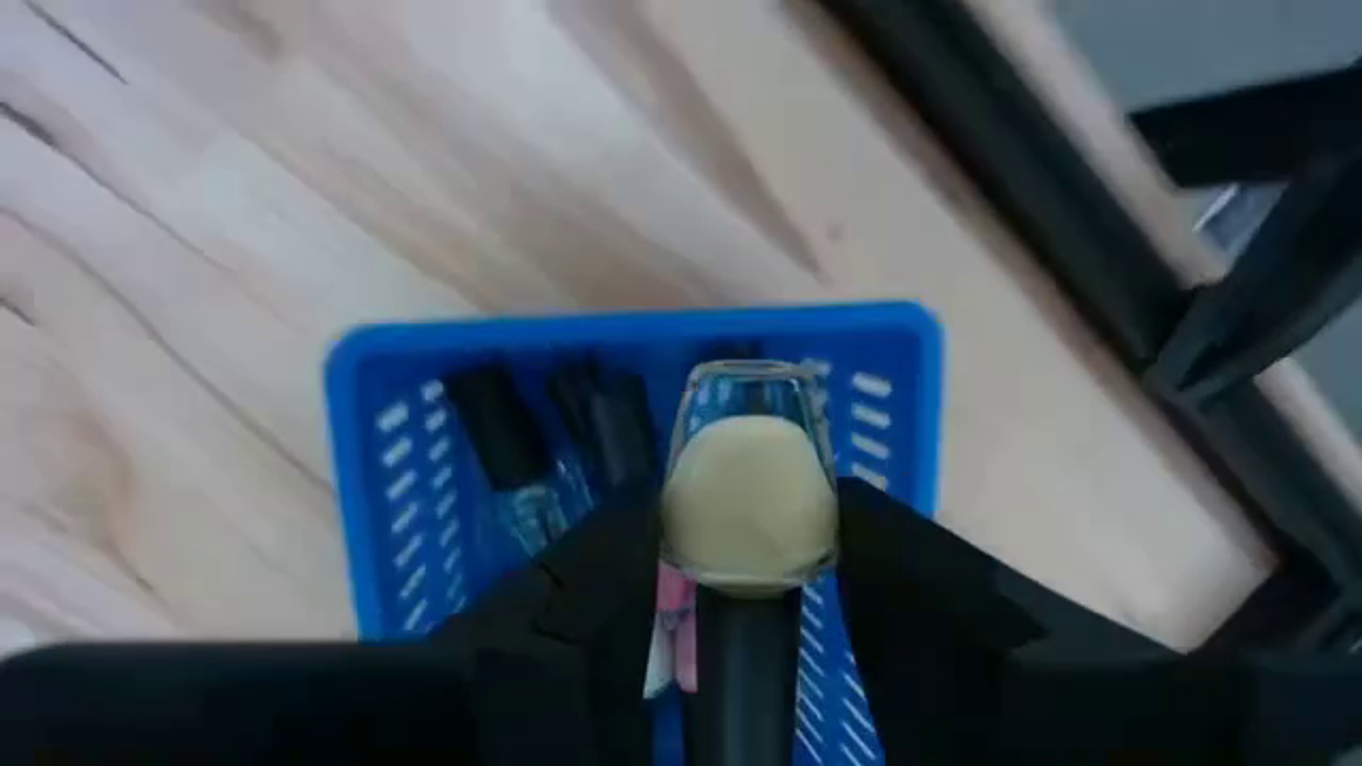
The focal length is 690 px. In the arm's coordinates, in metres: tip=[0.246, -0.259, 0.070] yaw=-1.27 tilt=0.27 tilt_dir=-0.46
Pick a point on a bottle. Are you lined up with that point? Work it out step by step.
Bottle: pixel (743, 501)
Spot straight below the gripper: (746, 502)
Error right in the image: about -0.005 m
Error up in the image: about 0.005 m
Image right, in the arm's axes = (cos(yaw), sin(yaw)) = (cos(-1.27), sin(-1.27)) = (0.296, -0.955)
Image up, in the arm's axes = (-sin(yaw), cos(yaw)) = (0.955, 0.296)
Move = error right * image right + error up * image up = -0.005 * (0.296, -0.955) + 0.005 * (0.955, 0.296) = (0.003, 0.006) m
Target = tip + move = (0.246, -0.259) + (0.003, 0.006) = (0.249, -0.253) m
Distance to move = sqrt(0.003^2 + 0.006^2) = 0.007 m
Lined up (within 0.02 m)? 0.007 < 0.02, so yes
